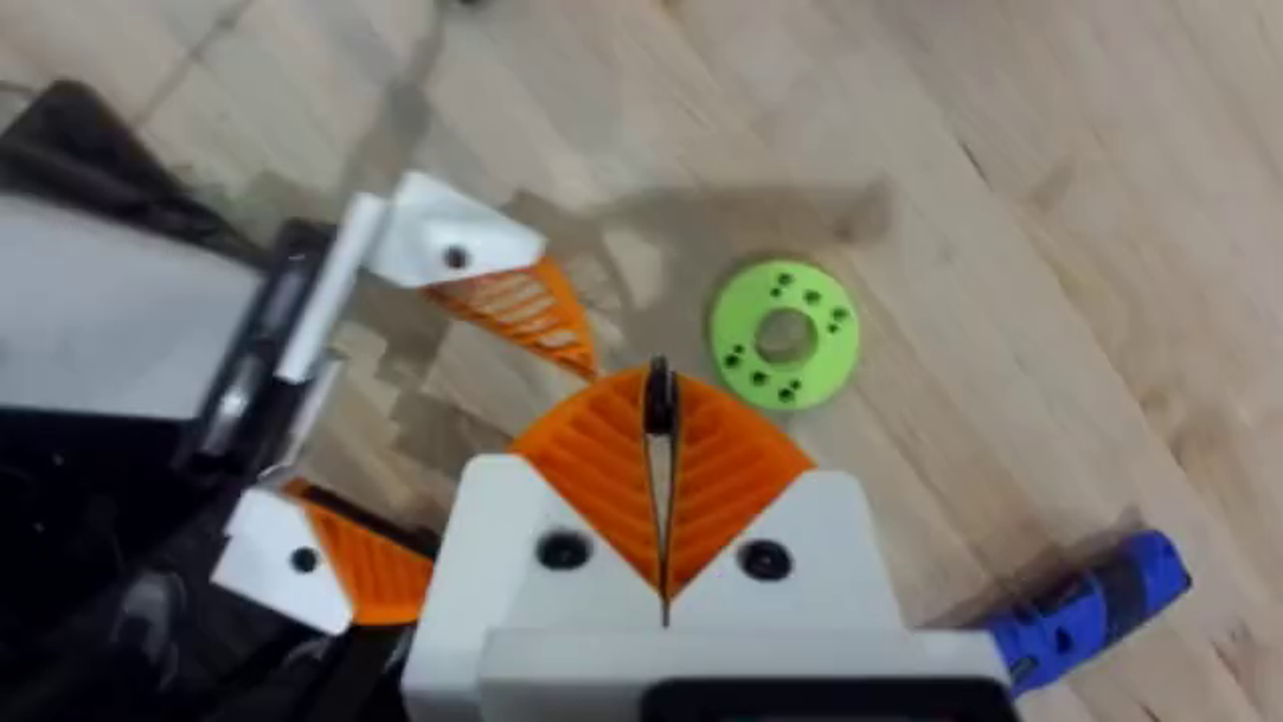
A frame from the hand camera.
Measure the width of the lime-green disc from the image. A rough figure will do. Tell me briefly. Around 9 cm across.
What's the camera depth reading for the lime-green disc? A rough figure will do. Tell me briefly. 45 cm, roughly.
